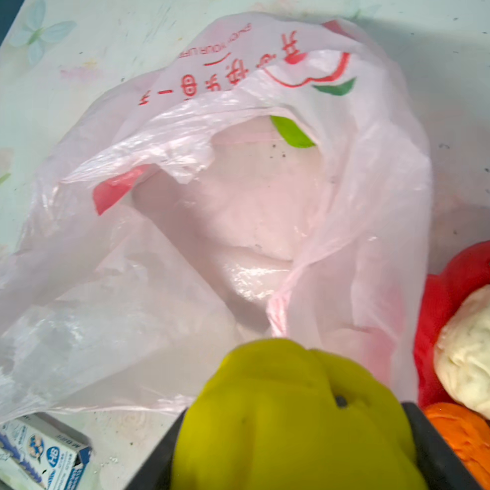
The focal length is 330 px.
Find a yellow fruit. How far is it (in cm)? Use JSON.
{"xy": [314, 459], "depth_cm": 6.7}
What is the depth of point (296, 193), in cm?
36.7
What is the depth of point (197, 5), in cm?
47.5
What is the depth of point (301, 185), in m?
0.368
